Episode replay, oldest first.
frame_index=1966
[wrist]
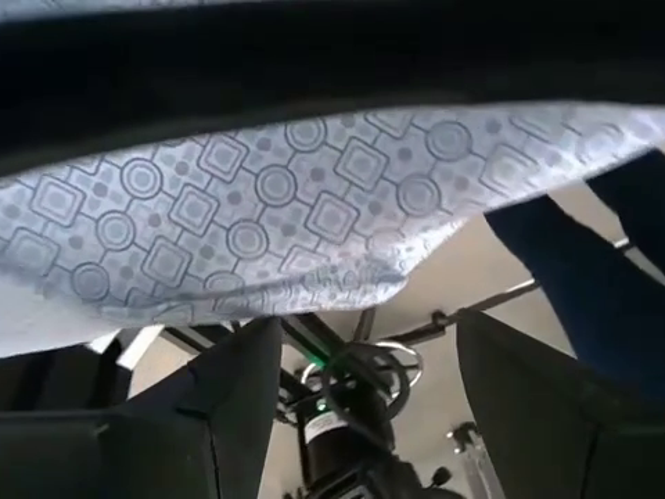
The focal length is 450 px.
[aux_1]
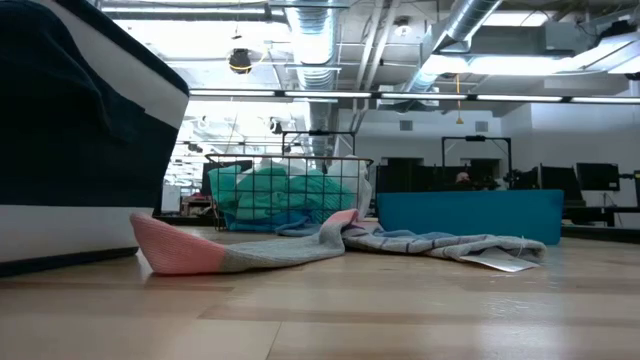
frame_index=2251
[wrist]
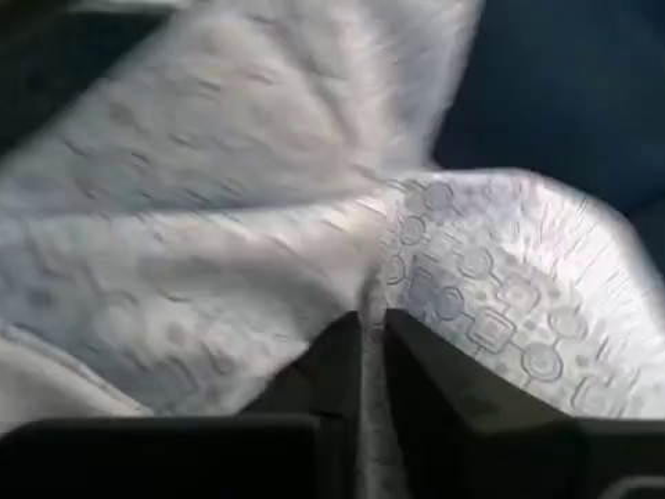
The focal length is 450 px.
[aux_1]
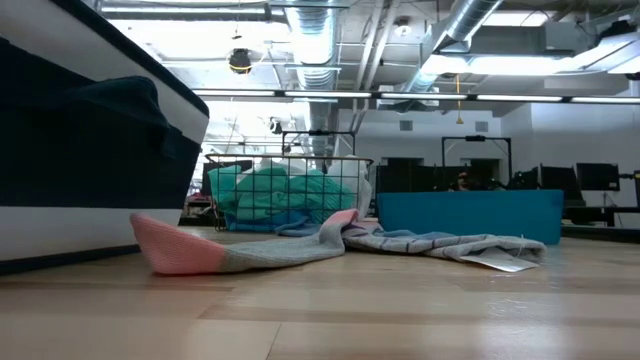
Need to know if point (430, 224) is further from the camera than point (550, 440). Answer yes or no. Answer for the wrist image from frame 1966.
yes
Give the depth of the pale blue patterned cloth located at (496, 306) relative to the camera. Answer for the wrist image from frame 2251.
~10.6 centimetres
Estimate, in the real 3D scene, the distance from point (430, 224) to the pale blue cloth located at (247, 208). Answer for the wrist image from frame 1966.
~3.6 centimetres
